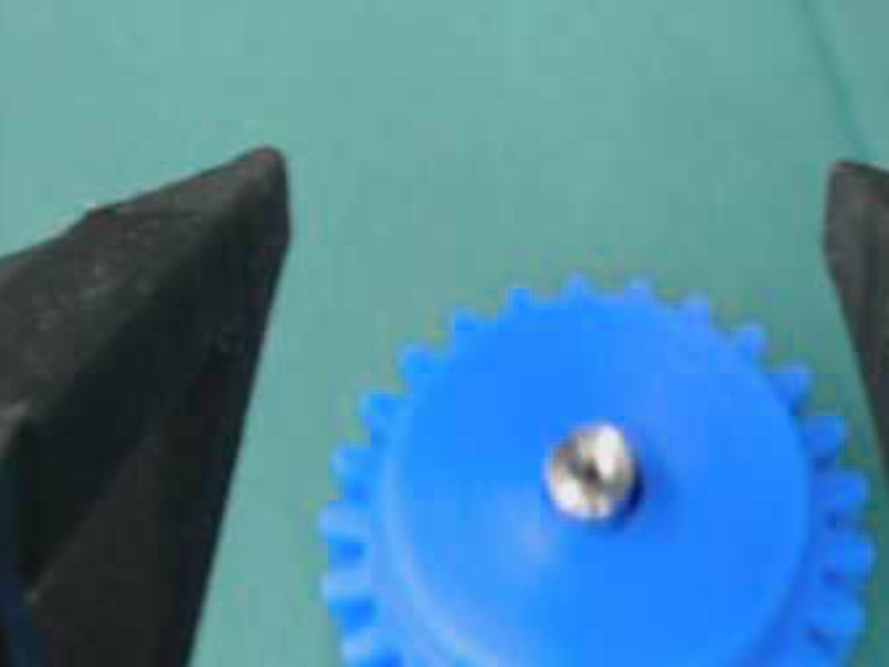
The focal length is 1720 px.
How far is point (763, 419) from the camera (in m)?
0.240
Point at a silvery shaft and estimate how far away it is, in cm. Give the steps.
Position in the image: (588, 472)
Endpoints: (546, 472), (636, 472)
Size in the image = 636 - 546 = 90 px
True size: about 1.2 cm
Distance = focal length * true size / size in the image = 1720 * 1.2 / 90 = 22.9 cm
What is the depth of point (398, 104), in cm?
32.0
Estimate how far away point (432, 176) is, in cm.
31.2
